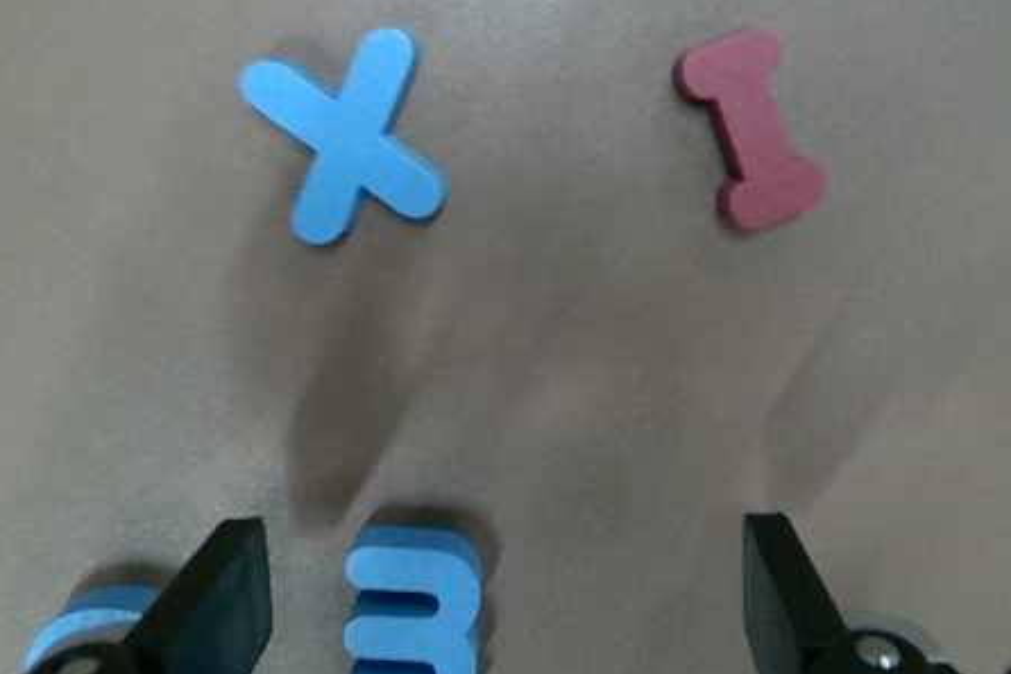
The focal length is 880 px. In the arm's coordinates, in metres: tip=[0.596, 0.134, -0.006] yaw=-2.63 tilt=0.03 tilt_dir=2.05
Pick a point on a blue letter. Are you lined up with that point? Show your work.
Blue letter: pixel (413, 627)
Spot straight below the gripper: (507, 534)
Error right in the image ≈ -0.017 m
Error up in the image ≈ -0.014 m
Image right, in the arm's axes = (cos(yaw), sin(yaw)) = (cos(-2.63), sin(-2.63)) = (-0.872, -0.490)
Image up, in the arm's axes = (-sin(yaw), cos(yaw)) = (0.490, -0.872)
Move = error right · image right + error up · image up = -0.017 · (-0.872, -0.490) + (-0.014) · (0.490, -0.872) = (0.008, 0.021) m
Target = tip + move = (0.596, 0.134) + (0.008, 0.021) = (0.604, 0.155) m
Length of the move = √(0.008² + 0.021²) = 0.022 m
Lined up (within 0.02 m)? 0.022 ≥ 0.02, so no
